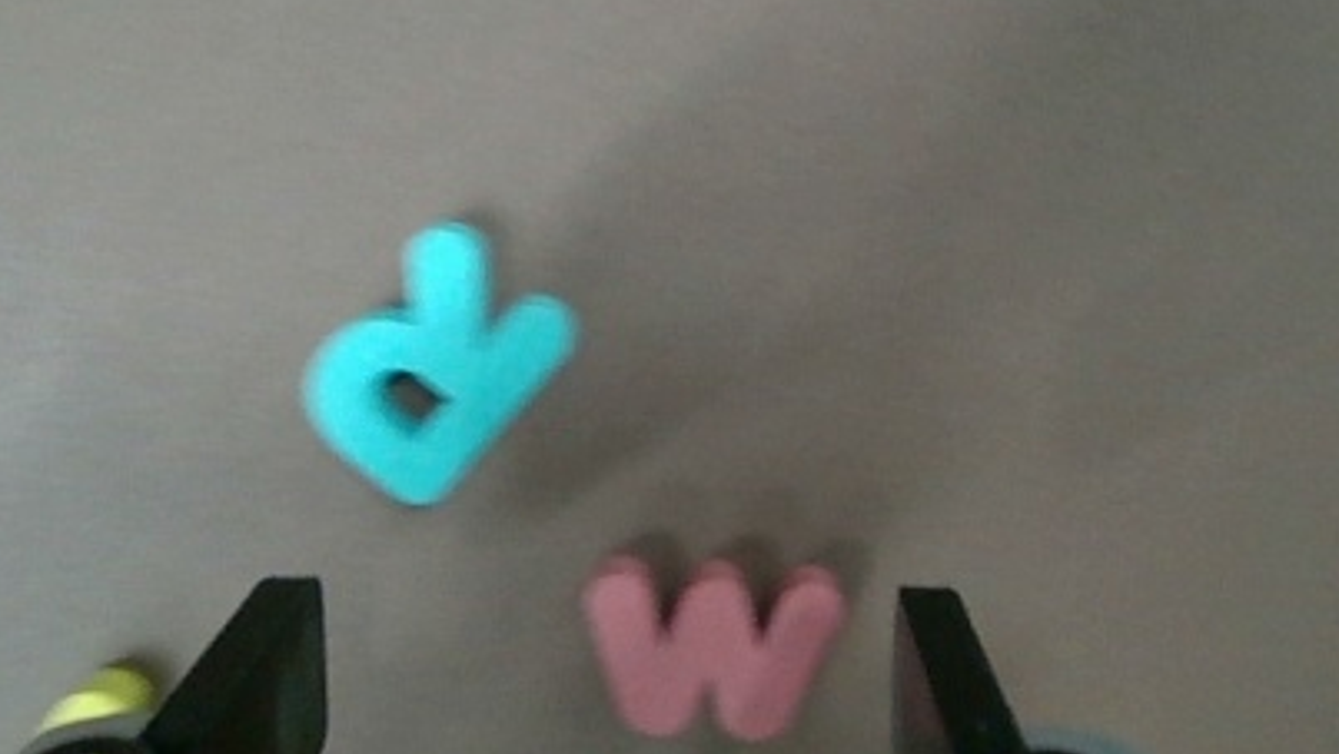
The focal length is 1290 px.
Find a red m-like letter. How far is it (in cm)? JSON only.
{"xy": [716, 642], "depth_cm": 18.4}
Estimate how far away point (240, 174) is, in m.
0.179
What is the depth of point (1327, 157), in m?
0.190
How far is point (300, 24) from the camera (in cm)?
17.7
